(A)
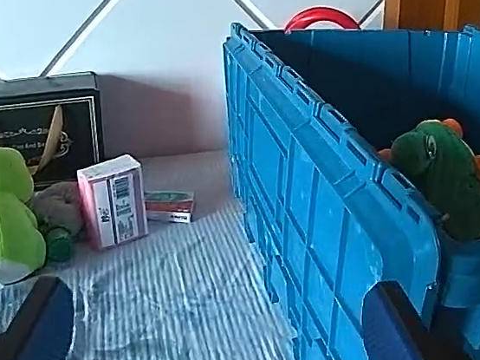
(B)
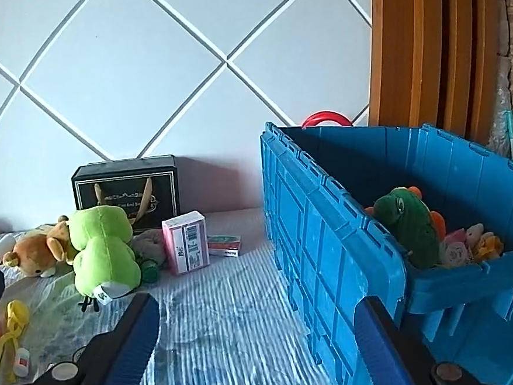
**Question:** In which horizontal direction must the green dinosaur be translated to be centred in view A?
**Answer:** left

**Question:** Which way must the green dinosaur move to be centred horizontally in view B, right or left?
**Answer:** left

